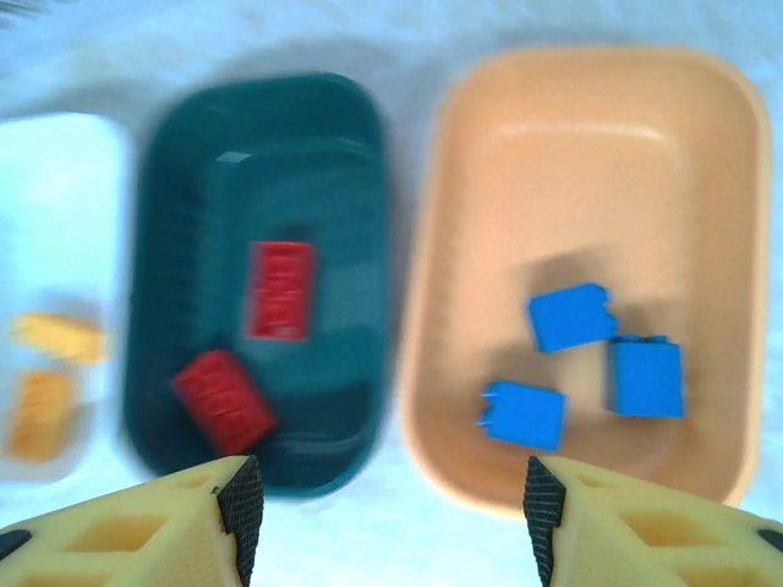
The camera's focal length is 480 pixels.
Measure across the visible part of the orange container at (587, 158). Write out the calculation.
Real size ≈ 16.7 cm
Edge pixels: (411, 276), (766, 289)
Apparent size = √((766 − 411)² + (289 − 276)²) = 355 px
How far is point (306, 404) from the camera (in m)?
0.324
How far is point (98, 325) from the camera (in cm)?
36.6
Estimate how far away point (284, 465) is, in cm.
30.5
